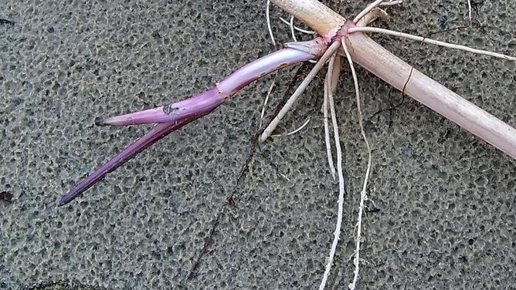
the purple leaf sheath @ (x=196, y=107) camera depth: 11 inches
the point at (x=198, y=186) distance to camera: 11 inches
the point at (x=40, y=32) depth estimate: 12 inches
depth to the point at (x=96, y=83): 12 inches
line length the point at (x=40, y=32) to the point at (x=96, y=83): 1 inch
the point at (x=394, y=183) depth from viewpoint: 11 inches
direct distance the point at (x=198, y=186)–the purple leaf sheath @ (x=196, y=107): 1 inch
